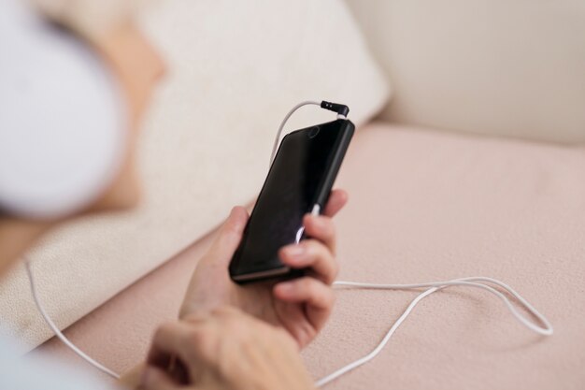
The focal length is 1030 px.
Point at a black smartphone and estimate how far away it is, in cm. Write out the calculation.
Position in the image: (291, 197)
Endpoints: (242, 281), (339, 119)
Apparent size = √((339 - 242)² + (281 - 119)²) = 189 px
True size ≈ 13.0 cm
Distance = focal length · true size / apparent size = 1030 · 13.0 / 189 = 70.8 cm
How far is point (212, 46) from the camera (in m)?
0.889
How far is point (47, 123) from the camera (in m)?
0.521
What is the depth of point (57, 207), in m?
0.534
